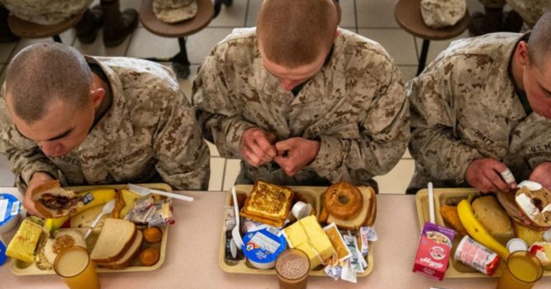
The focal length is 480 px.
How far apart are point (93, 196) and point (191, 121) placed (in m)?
0.46

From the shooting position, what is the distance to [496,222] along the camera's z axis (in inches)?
66.1

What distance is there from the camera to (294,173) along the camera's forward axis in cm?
189

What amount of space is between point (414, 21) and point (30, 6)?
8.36 ft

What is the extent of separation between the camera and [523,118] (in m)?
1.82

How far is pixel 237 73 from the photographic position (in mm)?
1872

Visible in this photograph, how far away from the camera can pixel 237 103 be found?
199 cm

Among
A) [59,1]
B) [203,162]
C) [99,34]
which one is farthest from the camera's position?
[99,34]

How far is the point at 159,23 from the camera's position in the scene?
3.46 metres

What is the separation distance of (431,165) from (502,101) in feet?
1.35

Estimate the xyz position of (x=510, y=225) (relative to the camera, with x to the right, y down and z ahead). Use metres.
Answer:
(0.84, 0.29, 1.68)

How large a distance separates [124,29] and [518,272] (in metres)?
3.79

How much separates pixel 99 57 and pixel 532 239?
5.85ft

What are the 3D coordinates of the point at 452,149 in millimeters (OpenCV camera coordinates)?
(726, 22, 1924)

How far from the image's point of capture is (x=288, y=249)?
157 cm

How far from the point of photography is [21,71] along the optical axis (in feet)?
5.06

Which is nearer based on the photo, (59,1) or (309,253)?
(309,253)

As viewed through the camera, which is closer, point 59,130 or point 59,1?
point 59,130

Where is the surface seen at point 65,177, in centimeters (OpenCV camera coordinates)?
(-88, 14, 205)

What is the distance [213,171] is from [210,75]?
1494 mm

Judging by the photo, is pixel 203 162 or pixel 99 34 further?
pixel 99 34

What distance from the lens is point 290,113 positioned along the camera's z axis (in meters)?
1.92

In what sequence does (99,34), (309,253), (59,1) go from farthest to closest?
(99,34)
(59,1)
(309,253)
